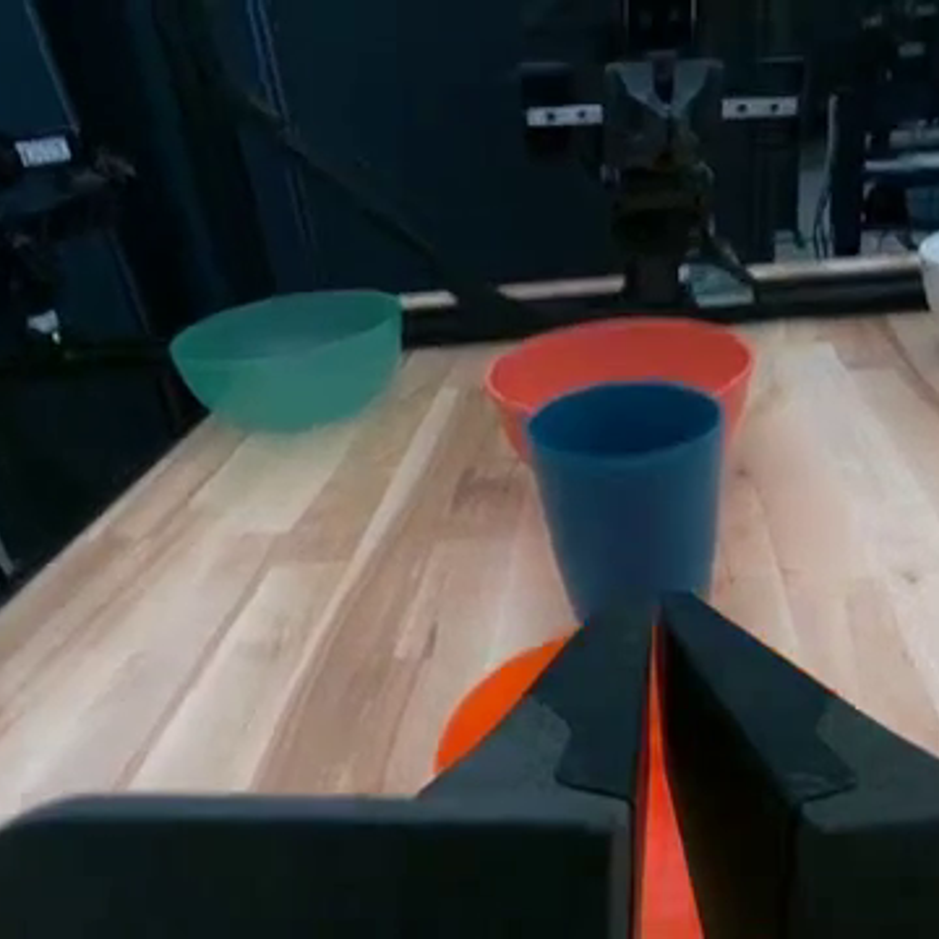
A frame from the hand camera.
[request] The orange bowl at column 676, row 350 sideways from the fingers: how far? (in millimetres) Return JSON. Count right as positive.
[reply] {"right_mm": 57}
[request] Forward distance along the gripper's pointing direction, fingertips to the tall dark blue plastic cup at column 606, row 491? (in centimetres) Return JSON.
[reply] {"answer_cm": 19.0}
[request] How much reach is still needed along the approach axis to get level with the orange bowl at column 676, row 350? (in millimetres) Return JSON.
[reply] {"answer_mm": 428}
